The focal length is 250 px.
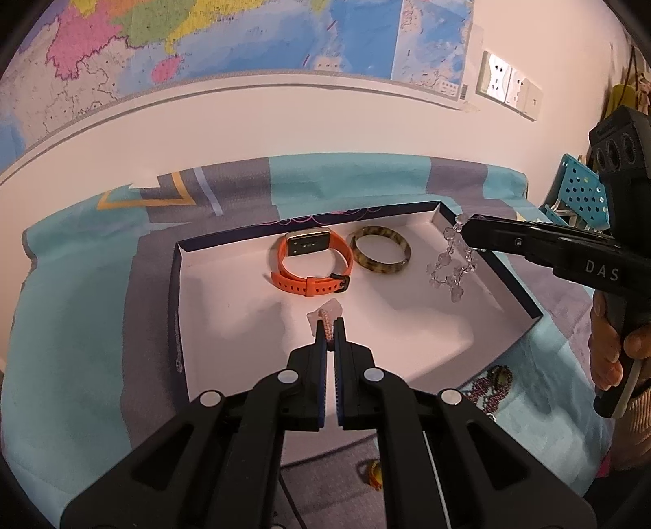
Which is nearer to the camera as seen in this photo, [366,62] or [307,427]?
[307,427]

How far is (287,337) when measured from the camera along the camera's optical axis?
0.176 meters

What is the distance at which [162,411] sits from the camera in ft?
0.392

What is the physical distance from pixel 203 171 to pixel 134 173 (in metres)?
0.099

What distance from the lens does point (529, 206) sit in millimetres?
411

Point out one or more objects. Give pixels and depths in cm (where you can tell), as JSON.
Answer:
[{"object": "rigid round bangle", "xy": [381, 253]}, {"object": "watch", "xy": [311, 264], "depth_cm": 22.8}, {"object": "pale pink translucent stone", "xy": [330, 308]}, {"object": "small yellow-orange trinket", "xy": [375, 474]}, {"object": "tray", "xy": [525, 303], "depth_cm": 19.0}, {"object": "cloth", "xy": [81, 346]}]

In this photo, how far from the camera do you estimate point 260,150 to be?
0.283 metres

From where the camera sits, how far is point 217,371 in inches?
5.85

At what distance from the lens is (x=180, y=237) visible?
0.233 meters

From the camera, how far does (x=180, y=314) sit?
16.0cm

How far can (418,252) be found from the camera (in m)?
0.255

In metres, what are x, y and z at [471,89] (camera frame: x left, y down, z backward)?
(-0.242, -0.290, -0.293)

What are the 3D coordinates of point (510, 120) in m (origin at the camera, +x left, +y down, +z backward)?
(-0.385, -0.299, -0.356)

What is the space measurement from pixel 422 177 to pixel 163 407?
1.426 feet

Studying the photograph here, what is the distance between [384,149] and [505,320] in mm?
280

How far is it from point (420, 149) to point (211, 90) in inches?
12.53

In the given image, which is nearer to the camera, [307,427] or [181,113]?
[307,427]

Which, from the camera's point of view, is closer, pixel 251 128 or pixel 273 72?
pixel 273 72
